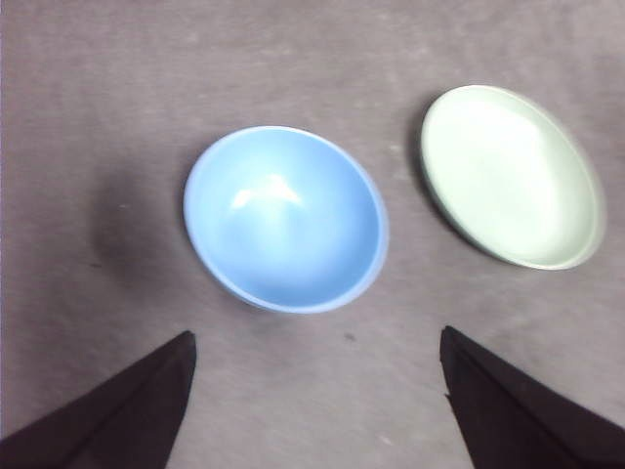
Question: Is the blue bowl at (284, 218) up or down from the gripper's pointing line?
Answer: Down.

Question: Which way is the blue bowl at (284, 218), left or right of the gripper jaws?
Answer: Left.

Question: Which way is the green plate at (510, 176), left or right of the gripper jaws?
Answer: Right.

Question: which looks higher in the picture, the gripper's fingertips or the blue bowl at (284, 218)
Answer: The blue bowl at (284, 218).

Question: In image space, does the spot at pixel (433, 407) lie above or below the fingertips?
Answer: Below.

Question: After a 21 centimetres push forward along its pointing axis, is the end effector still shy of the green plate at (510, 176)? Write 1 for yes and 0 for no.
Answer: 1

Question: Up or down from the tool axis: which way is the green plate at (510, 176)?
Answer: Down.

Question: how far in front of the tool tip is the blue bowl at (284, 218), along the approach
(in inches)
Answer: Approx. 8.8 inches.

